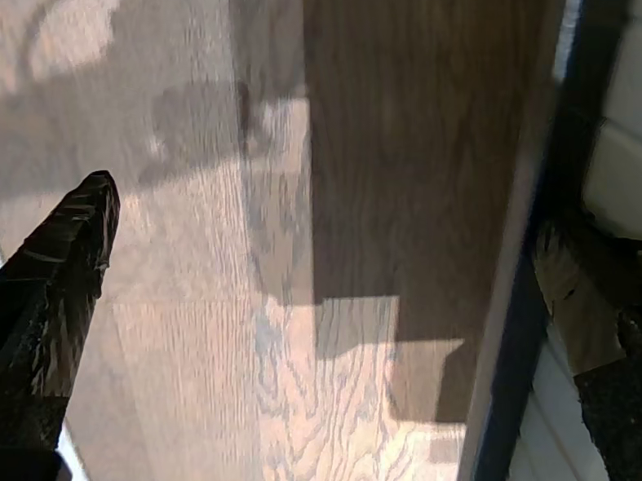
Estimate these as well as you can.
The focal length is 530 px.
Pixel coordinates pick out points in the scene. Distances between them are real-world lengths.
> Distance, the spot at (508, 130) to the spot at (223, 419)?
399 mm.
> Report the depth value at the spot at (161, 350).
503 mm.
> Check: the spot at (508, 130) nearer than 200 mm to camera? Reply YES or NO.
NO.
